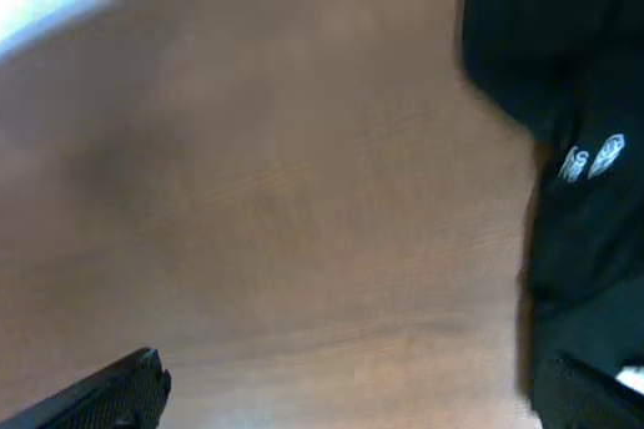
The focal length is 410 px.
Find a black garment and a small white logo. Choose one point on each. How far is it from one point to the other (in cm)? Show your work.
Black garment: pixel (602, 69), depth ≈ 29.3 cm
Small white logo: pixel (608, 155), depth ≈ 29.5 cm
Difference across the image ≈ 6.3 cm
Depth difference = 29.5 - 29.3 = 0.2 cm
Total distance = √(difference across the image² + depth difference²) = √(6.3² + 0.2²) = 6.3 cm
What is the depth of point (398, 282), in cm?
36.0
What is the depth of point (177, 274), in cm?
41.9
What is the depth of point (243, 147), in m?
0.396
